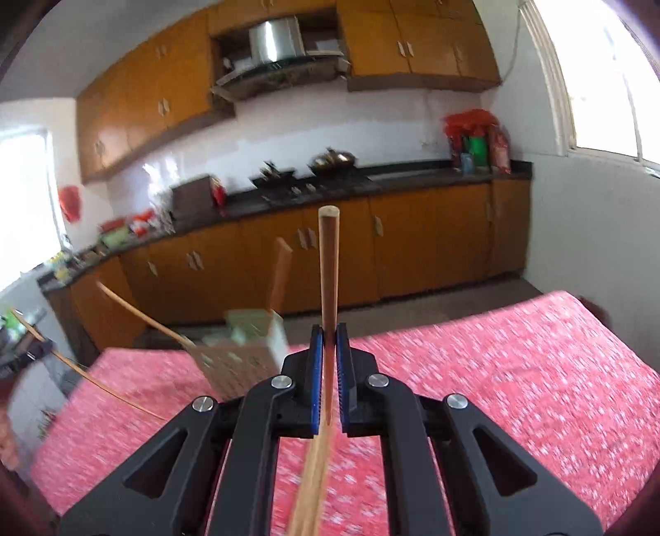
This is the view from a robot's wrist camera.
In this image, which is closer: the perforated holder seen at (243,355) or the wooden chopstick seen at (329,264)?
The wooden chopstick.
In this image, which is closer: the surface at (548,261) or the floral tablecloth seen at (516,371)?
The floral tablecloth seen at (516,371).
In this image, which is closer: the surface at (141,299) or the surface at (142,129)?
The surface at (142,129).
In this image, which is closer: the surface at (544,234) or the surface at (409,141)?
The surface at (544,234).
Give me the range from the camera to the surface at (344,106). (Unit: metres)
1.63 m.
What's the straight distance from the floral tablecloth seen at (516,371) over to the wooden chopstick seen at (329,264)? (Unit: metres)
0.39 m.
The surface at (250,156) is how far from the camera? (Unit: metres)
1.78 m.
